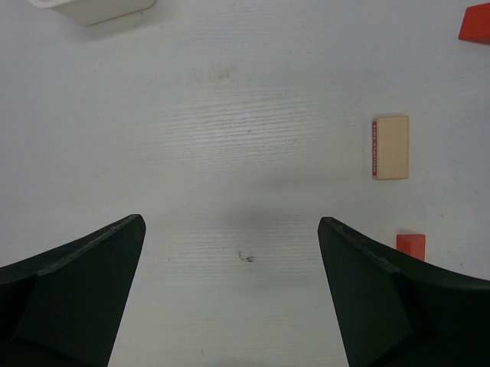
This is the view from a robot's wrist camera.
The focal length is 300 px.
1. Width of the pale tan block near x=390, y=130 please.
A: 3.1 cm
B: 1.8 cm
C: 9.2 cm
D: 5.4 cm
A
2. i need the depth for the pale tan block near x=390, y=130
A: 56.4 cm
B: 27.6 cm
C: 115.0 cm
B
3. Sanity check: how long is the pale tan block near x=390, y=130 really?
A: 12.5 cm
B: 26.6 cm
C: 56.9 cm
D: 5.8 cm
D
